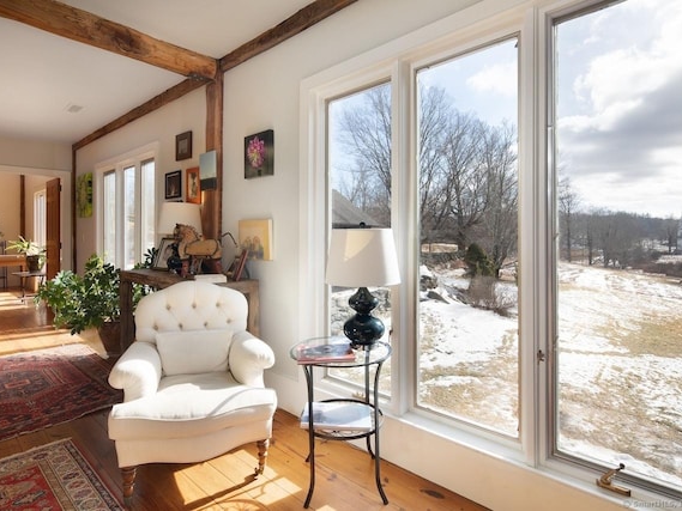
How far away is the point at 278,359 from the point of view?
3.01 meters

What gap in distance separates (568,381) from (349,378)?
128 centimetres

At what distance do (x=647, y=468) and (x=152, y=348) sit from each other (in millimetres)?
2274

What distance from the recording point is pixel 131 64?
140 inches

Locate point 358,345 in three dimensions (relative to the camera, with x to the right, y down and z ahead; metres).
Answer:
(0.09, 0.43, 2.07)

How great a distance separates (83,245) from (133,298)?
317cm

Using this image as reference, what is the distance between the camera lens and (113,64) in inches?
140

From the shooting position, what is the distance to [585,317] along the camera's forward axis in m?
1.75

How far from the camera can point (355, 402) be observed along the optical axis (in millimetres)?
2240

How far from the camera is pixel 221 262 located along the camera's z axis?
3.38 metres

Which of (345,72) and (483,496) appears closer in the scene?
(483,496)

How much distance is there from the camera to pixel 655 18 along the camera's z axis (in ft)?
5.10

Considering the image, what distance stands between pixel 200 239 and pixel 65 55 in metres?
1.88

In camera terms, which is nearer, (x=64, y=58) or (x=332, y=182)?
(x=332, y=182)

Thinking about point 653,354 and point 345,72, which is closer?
point 653,354

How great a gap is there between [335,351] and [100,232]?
4963 mm

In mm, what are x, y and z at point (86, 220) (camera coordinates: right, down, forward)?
(-3661, -500, 6158)

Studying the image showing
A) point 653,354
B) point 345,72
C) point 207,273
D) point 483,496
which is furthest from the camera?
point 207,273

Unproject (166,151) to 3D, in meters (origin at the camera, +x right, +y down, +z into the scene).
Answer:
(-1.75, -1.04, 4.28)

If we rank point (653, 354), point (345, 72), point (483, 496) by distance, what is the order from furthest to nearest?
1. point (345, 72)
2. point (483, 496)
3. point (653, 354)

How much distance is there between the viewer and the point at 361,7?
242 cm

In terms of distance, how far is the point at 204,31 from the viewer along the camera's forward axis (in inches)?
118

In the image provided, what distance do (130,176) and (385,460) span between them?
14.8 ft
